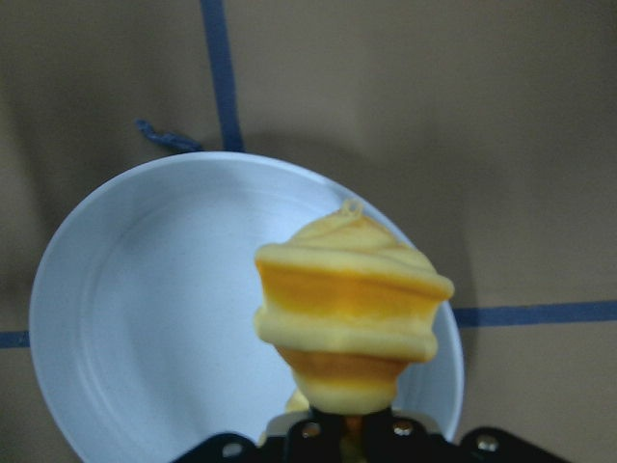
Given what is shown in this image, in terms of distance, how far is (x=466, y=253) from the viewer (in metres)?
0.200

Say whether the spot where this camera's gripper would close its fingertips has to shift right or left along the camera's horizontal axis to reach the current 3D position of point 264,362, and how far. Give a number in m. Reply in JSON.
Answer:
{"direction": "left", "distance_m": 0.035}

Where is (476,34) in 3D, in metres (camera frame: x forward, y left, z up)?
(0.177, -0.066, 0.078)

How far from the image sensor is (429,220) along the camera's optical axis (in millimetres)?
198

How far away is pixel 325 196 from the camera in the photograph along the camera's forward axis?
0.612 ft

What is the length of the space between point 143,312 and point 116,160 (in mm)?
76

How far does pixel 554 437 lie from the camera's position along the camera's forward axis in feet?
0.712

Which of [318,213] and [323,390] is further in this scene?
[318,213]

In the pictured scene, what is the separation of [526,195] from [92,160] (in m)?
0.197

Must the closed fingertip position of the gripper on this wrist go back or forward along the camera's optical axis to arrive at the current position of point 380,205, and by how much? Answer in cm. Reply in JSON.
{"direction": "forward", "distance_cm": 3.9}

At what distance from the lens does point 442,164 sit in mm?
191

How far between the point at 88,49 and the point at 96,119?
0.098 feet

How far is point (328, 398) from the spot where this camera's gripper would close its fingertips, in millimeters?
32

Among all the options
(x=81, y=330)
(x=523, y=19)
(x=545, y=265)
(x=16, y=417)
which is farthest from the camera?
(x=16, y=417)

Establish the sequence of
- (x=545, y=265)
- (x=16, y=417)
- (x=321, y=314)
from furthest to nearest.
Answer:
(x=16, y=417) > (x=545, y=265) > (x=321, y=314)

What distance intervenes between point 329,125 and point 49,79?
13.0cm

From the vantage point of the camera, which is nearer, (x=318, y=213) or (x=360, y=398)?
(x=360, y=398)

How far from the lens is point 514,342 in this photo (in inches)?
8.16

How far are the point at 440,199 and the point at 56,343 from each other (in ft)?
0.646

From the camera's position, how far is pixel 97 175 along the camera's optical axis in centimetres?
21.3

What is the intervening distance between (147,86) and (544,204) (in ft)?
0.590

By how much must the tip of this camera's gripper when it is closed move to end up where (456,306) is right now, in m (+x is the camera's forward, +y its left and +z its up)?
(0.047, -0.056, 0.023)

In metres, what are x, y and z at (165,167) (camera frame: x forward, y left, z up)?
(0.194, 0.063, 0.028)

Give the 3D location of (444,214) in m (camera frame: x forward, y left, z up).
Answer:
(0.196, -0.059, 0.007)

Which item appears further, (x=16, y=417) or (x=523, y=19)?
(x=16, y=417)

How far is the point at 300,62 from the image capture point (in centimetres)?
18.8

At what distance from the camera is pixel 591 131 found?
0.591 feet
